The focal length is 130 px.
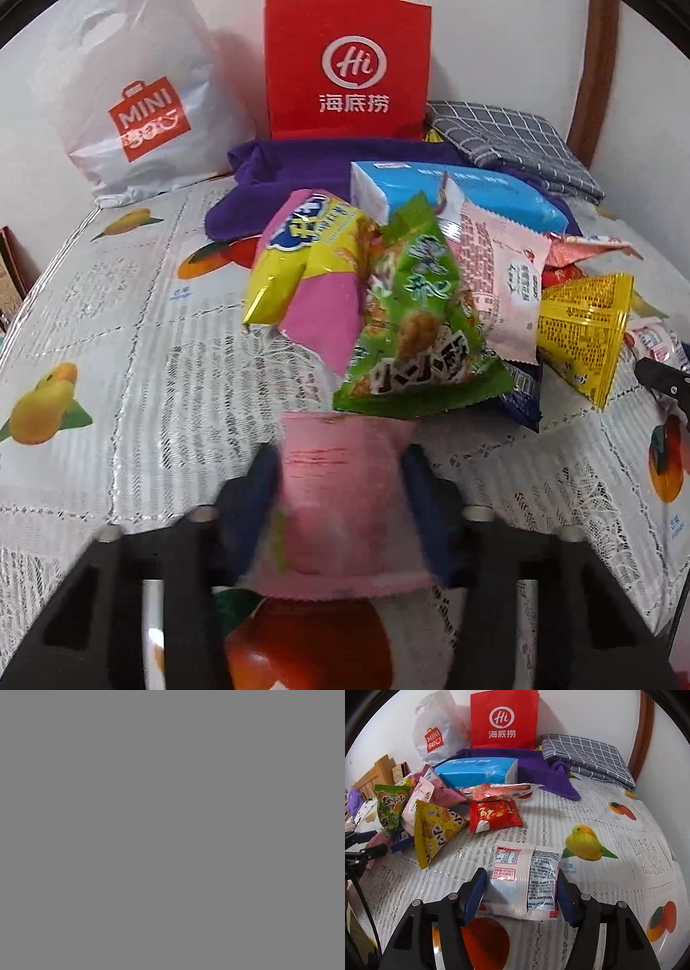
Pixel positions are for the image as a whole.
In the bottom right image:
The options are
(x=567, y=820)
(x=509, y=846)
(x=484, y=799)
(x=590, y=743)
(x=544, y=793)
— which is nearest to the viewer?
(x=509, y=846)

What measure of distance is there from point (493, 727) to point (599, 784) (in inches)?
15.30

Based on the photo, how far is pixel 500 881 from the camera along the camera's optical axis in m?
0.10

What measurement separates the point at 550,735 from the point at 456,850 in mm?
531

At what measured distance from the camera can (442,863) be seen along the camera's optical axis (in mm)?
126

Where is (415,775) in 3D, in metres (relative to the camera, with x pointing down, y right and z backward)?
(-0.118, -0.203, -0.176)

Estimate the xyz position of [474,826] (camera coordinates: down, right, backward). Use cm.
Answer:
(-1.2, -5.4, -15.0)

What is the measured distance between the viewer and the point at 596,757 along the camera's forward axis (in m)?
0.36

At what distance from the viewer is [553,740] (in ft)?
1.28

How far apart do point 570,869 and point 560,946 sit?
0.08 metres

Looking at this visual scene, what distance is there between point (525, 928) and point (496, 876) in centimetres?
5.2

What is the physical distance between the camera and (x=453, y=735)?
330 mm

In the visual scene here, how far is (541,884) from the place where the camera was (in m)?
0.10

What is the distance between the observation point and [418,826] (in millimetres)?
98

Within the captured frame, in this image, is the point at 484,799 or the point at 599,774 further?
the point at 599,774

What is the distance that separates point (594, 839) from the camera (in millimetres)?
162

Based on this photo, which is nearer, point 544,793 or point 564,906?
point 564,906
